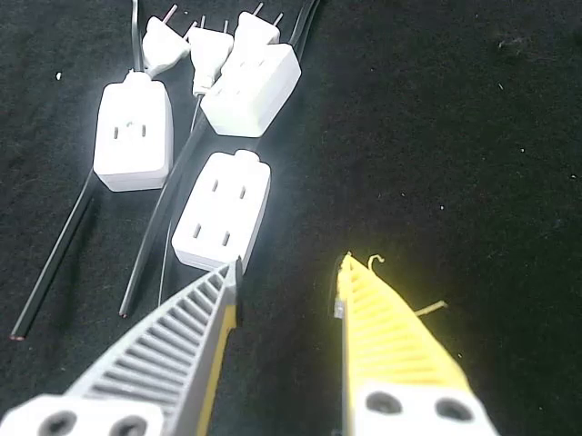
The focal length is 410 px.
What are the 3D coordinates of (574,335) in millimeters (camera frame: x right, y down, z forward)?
(122, 51, 172)

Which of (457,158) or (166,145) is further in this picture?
(457,158)

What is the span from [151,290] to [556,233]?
184 millimetres

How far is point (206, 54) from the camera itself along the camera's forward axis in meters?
0.22

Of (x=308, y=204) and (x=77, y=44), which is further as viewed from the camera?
(x=77, y=44)

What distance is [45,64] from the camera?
0.22m

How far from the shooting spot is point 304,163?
20.4 centimetres

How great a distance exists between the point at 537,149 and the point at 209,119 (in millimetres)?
168

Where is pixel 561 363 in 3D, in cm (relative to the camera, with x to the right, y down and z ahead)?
(11.3, 6.1, 16.7)

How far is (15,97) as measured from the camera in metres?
0.21

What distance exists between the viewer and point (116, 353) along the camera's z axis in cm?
8.9

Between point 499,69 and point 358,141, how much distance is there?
0.334ft

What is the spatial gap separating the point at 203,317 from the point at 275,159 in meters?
0.11

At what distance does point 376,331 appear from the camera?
10.2 centimetres

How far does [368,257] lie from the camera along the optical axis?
0.18 metres

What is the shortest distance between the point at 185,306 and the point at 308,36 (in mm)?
191

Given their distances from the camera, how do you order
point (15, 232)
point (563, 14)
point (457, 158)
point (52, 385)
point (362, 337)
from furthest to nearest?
1. point (563, 14)
2. point (457, 158)
3. point (15, 232)
4. point (52, 385)
5. point (362, 337)

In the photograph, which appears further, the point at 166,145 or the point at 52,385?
the point at 166,145

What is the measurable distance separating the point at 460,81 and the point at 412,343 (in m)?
0.19

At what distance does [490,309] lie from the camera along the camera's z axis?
0.17m

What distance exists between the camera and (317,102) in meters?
0.22

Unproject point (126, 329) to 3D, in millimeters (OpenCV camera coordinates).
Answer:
(-61, 46, 164)

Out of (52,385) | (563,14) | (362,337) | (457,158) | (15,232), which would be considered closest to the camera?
(362,337)
